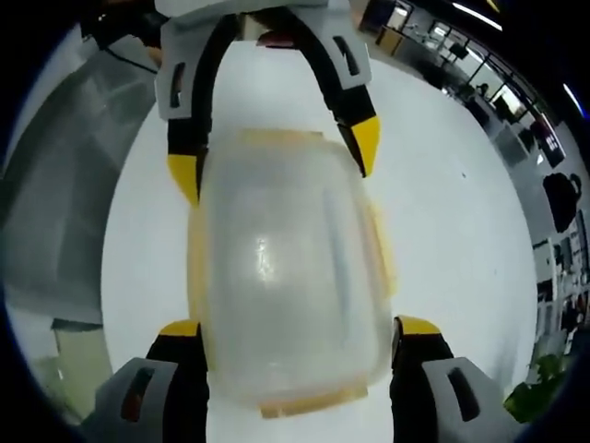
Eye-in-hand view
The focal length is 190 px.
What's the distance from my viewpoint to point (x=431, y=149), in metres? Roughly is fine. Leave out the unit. 0.29
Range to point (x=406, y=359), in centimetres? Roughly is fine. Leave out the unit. 6
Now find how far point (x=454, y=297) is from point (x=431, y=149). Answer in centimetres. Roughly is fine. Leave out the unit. 27
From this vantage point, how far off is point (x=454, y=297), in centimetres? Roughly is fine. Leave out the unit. 19
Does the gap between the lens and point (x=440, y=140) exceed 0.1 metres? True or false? true
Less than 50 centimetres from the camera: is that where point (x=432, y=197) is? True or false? true
